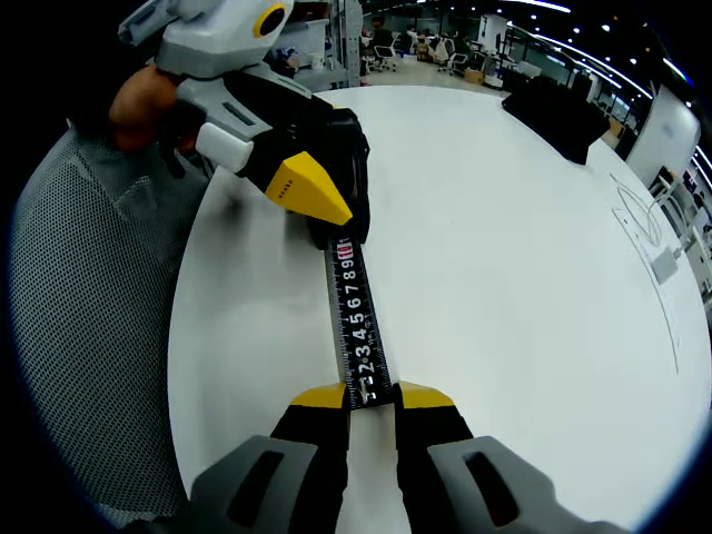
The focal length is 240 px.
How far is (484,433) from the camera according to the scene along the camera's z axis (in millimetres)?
105

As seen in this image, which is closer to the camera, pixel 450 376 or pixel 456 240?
pixel 450 376

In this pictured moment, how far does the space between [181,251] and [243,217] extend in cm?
8.3

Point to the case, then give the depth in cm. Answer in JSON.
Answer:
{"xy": [335, 156], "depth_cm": 12.7}

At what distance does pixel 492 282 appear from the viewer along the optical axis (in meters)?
0.16

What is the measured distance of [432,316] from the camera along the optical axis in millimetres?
145

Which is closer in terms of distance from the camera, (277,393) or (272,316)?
(277,393)

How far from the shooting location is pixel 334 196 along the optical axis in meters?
0.12

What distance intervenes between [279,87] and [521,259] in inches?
9.30

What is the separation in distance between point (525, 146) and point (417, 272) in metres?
0.32

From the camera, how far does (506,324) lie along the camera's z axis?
0.14 m

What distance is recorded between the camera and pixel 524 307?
14.4 centimetres

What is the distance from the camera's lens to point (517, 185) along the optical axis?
21.7 cm

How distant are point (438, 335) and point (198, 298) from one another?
182 mm

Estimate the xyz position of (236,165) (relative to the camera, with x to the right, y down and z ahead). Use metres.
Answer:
(-0.068, -0.057, 0.102)

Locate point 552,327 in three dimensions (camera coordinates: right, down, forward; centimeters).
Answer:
(14.3, 4.1, 13.4)

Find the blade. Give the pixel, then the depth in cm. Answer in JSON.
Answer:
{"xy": [354, 317], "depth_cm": 13.2}

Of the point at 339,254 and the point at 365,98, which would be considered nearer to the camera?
the point at 339,254

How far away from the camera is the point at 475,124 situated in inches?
11.79
